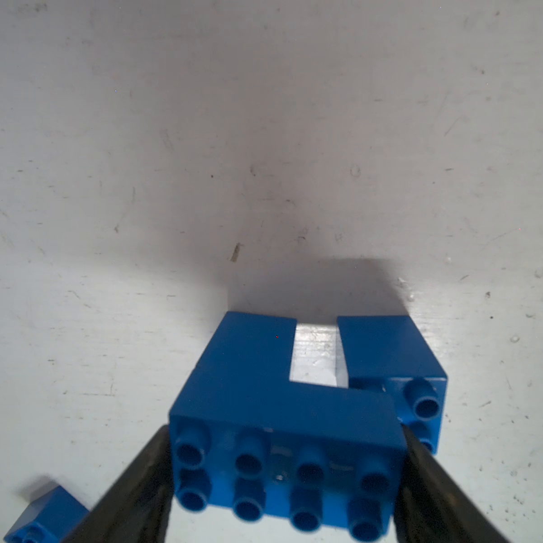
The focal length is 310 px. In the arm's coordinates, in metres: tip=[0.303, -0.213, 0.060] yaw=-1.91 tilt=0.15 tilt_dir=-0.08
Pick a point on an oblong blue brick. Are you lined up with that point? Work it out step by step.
Oblong blue brick: at (285, 452)
Where the gripper would land: (280, 437)
Gap right in the picture ≈ 0.003 m
Gap up in the picture ≈ 0.010 m, after correcting for the viewing angle (in raw pixels, the point is below the landing spot)
Picture right, in the arm's axes = (cos(yaw), sin(yaw)) = (cos(-1.91), sin(-1.91)) = (-0.333, -0.943)
Picture up, in the arm's axes = (-sin(yaw), cos(yaw)) = (0.943, -0.333)
Move = gap right × picture right + gap up × picture up = 0.003 × (-0.333, -0.943) + 0.010 × (0.943, -0.333) = (0.008, -0.006) m
Goal = tip + move = (0.303, -0.213) + (0.008, -0.006) = (0.311, -0.219) m
Length of the move = √(0.008² + (-0.006)²) = 0.010 m
Lined up (within 0.02 m)? 0.010 < 0.02, so yes
